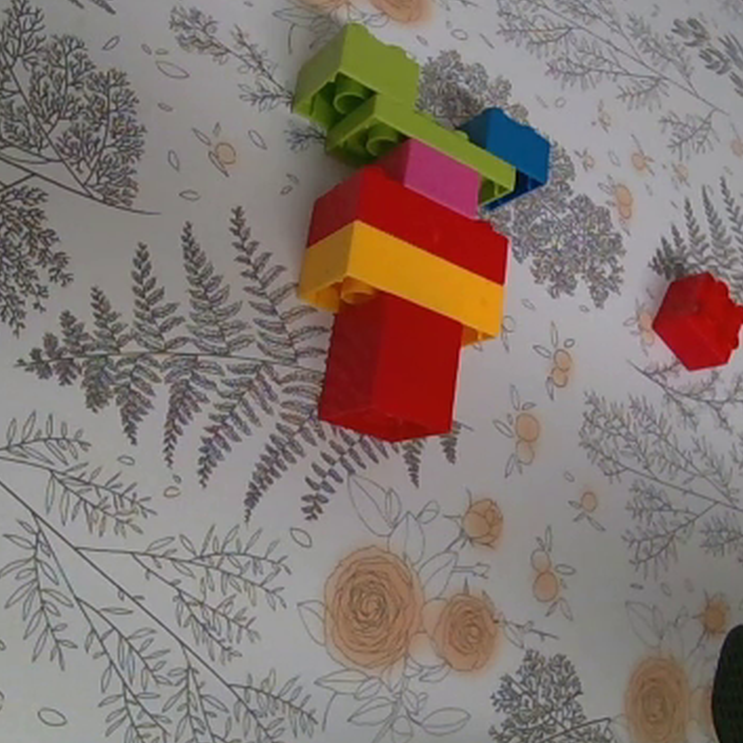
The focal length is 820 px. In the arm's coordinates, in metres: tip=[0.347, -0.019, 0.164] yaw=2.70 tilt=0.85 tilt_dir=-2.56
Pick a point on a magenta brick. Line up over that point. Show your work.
Magenta brick: pixel (422, 167)
Where the gripper would land: (26, 616)
Offset right in the image: about 0.111 m
Offset up in the image: about 0.143 m
Image right, in the arm's axes = (cos(yaw), sin(yaw)) = (cos(2.70), sin(2.70)) = (-0.904, 0.427)
Image up, in the arm's axes = (-sin(yaw), cos(yaw)) = (-0.427, -0.904)
Move = offset right * image right + offset up * image up = 0.111 * (-0.904, 0.427) + 0.143 * (-0.427, -0.904) = (-0.161, -0.082) m
Goal = tip + move = (0.347, -0.019) + (-0.161, -0.082) = (0.186, -0.101) m
Length of the move = sqrt((-0.161)^2 + (-0.082)^2) = 0.181 m
Lined up to begin with (within 0.02 m)? 0.181 >= 0.02, so no
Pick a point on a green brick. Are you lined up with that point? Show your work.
Green brick: pixel (356, 70)
Where the gripper would land: (26, 616)
Offset right in the image: about 0.087 m
Offset up in the image: about 0.173 m
Image right, in the arm's axes = (cos(yaw), sin(yaw)) = (cos(2.70), sin(2.70)) = (-0.904, 0.427)
Image up, in the arm's axes = (-sin(yaw), cos(yaw)) = (-0.427, -0.904)
Move = offset right * image right + offset up * image up = 0.087 * (-0.904, 0.427) + 0.173 * (-0.427, -0.904) = (-0.153, -0.119) m
Goal = tip + move = (0.347, -0.019) + (-0.153, -0.119) = (0.194, -0.138) m
Length of the move = sqrt((-0.153)^2 + (-0.119)^2) = 0.194 m
Lined up (within 0.02 m)? 0.194 >= 0.02, so no
